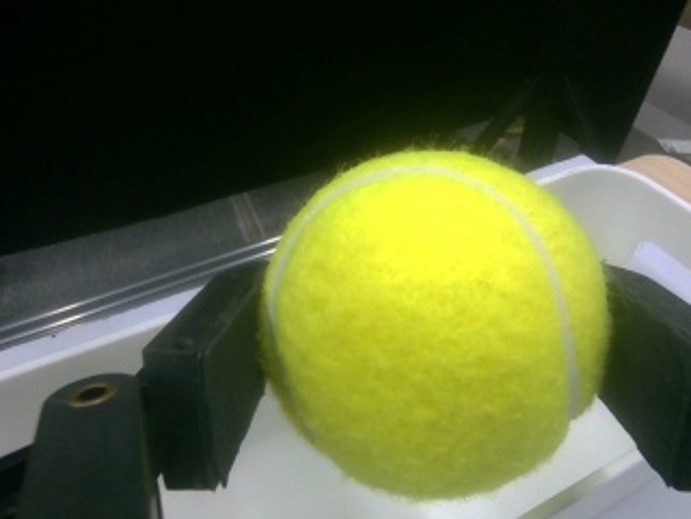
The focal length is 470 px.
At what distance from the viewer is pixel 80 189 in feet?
3.56

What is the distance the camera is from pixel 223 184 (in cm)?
119.4

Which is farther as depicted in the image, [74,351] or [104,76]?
[104,76]

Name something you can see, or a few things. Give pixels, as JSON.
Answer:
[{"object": "ball", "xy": [432, 325]}]

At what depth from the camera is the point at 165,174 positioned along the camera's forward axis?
1.12 m

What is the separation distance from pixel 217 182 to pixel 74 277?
0.44 meters

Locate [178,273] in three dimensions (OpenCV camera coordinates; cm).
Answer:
(-41.9, 3.5, 122.5)

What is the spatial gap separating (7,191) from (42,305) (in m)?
0.29

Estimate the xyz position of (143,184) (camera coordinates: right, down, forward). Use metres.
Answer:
(-0.462, -0.172, 1.122)

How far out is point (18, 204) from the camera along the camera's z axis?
1068mm

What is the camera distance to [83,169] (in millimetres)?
1055

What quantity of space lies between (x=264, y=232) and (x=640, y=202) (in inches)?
46.38

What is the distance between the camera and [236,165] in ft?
3.82

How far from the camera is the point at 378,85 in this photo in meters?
1.11

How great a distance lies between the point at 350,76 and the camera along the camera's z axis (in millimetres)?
1074

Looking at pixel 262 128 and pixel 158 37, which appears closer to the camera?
pixel 158 37

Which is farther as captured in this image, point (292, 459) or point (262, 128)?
point (262, 128)
